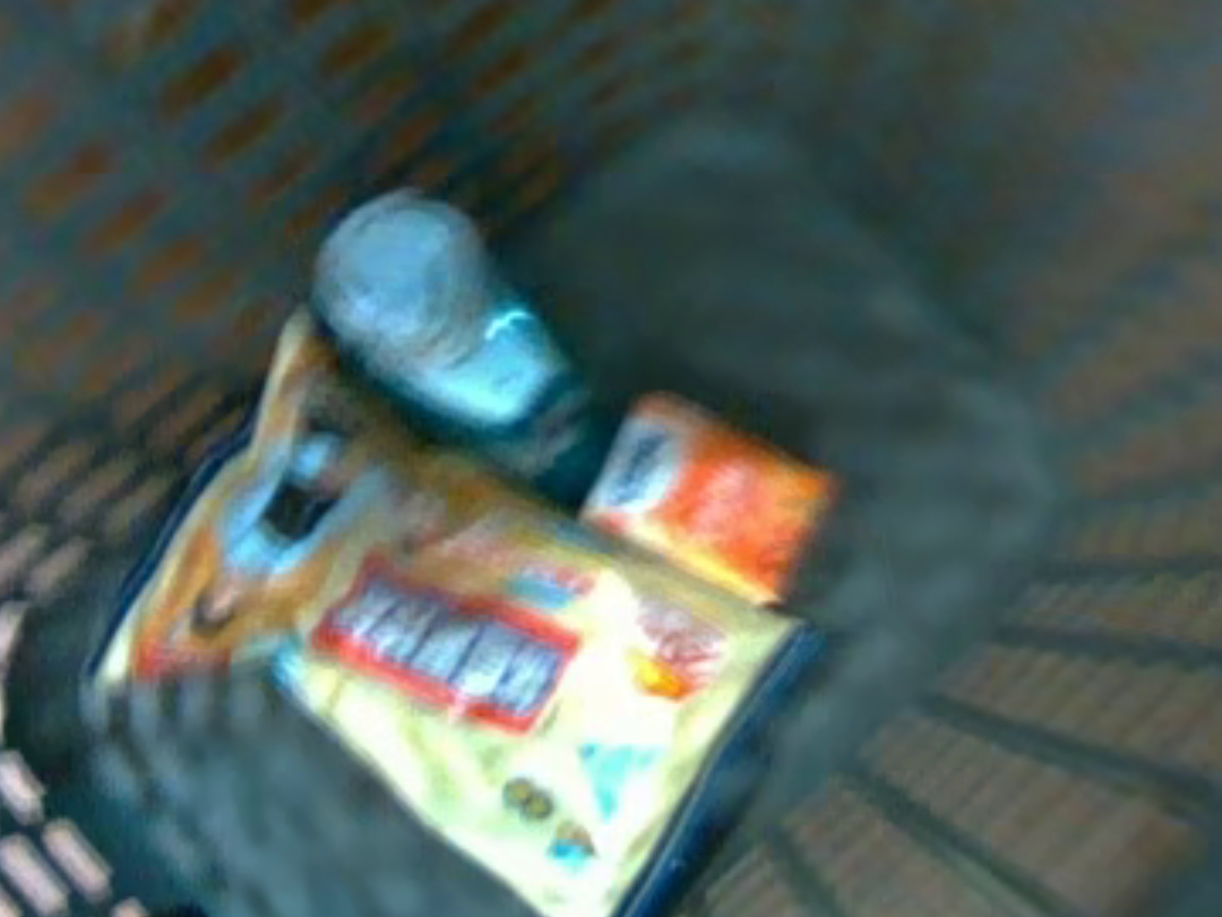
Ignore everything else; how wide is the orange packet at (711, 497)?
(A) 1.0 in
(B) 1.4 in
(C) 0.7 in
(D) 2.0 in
D

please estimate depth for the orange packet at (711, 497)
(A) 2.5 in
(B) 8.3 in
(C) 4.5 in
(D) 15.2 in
D

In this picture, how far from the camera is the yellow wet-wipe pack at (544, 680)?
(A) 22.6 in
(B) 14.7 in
B

